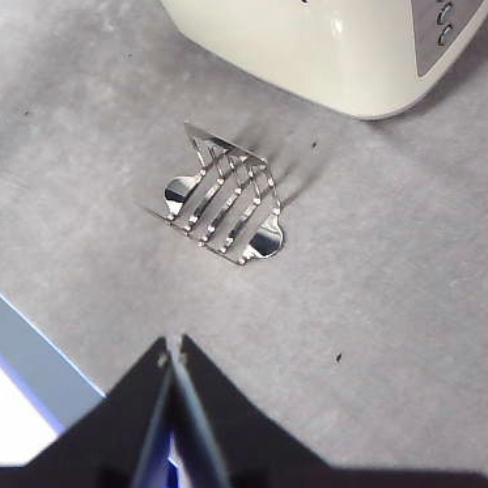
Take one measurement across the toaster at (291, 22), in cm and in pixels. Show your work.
True size ≈ 23.1 cm
Edges: (174, 22), (482, 22)
Size in pixels = 482 − 174 = 308 px
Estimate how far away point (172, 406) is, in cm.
11.1
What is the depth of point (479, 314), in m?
0.372
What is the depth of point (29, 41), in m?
0.631
